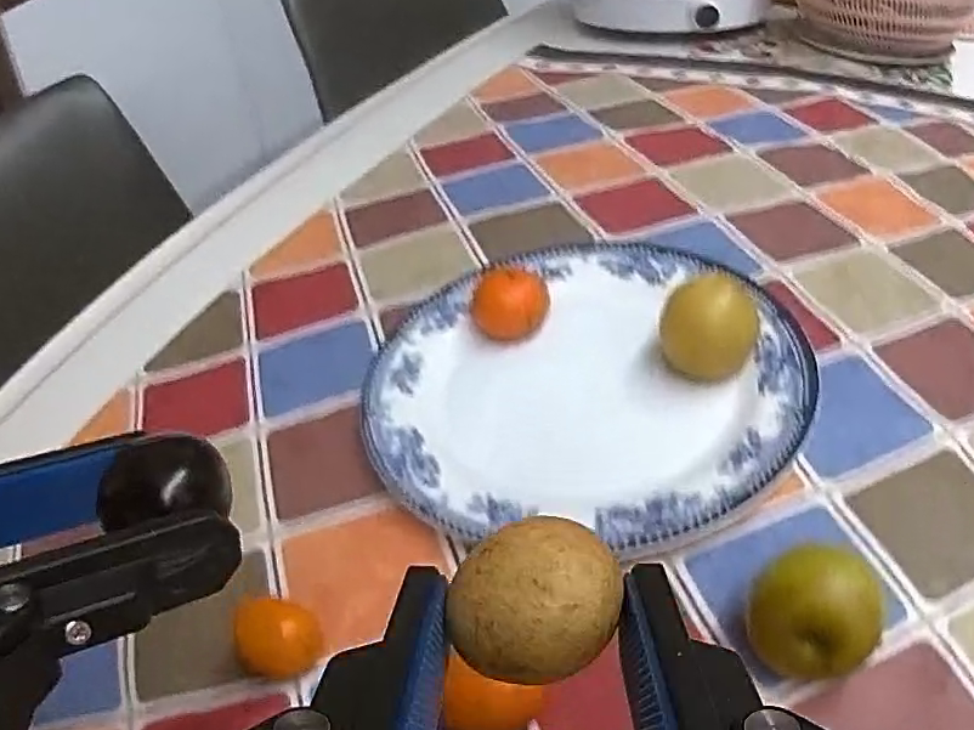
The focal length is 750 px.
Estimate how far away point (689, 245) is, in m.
0.453
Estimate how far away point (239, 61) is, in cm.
111.7
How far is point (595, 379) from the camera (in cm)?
36.8
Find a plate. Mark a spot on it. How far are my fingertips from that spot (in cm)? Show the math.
Where the fingertips would meet: at (539, 593), depth ≈ 12.9 cm
Plate: at (572, 423), depth ≈ 34.7 cm
Forward = object depth - fingertip depth = 34.7 - 12.9 = 21.8 cm
Right of the fingertips ≈ 1.7 cm
Down from the fingertips ≈ -2.0 cm
Total distance = √(forward² + right² + down²) = √(21.8² + 1.7² + (-2.0)²) = 22.0 cm
